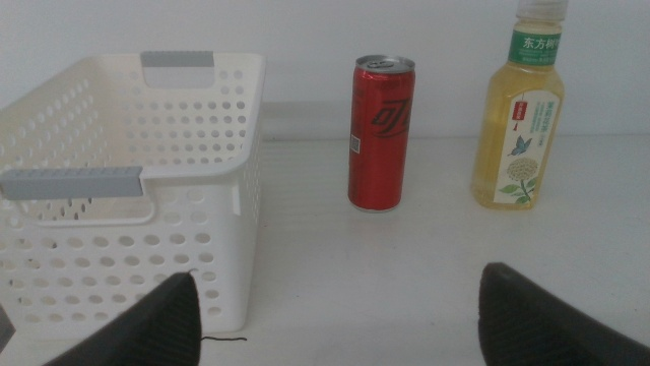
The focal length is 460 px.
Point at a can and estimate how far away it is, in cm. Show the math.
Position in the image: (381, 132)
Endpoints: (377, 211), (385, 55)
Span in the image = √((385 − 377)² + (211 − 55)²) = 156 px
True span ≈ 14.9 cm
Distance from the camera = focal length × true span ÷ span in the image = 460 × 14.9 ÷ 156 = 43.9 cm
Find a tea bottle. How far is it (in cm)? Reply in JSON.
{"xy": [518, 121], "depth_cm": 42.0}
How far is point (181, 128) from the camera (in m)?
0.492
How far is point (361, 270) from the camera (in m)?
0.389
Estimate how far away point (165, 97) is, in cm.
47.8
